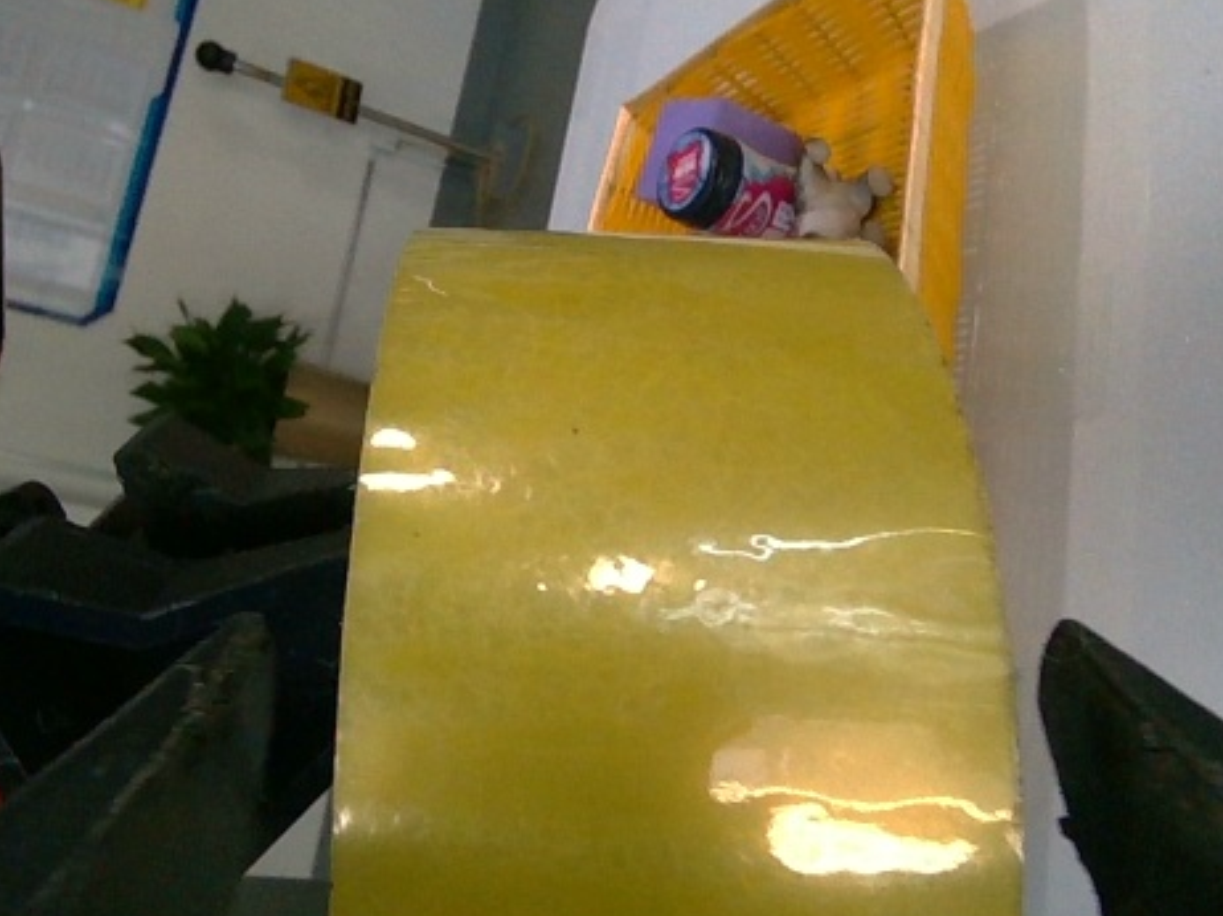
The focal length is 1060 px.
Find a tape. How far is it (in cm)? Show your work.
Location: (673, 718)
Edge pixels: (345, 634), (1004, 634)
Size in pixels = 1004 - 345 = 659 px
Actual size ≈ 5.1 cm
Distance from the camera = focal length * actual size / size in pixels = 1060 * 5.1 / 659 = 8.2 cm
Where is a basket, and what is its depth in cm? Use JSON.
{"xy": [856, 56], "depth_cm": 53.5}
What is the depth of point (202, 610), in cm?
13.7
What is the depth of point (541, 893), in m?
0.080
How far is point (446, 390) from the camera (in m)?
0.092
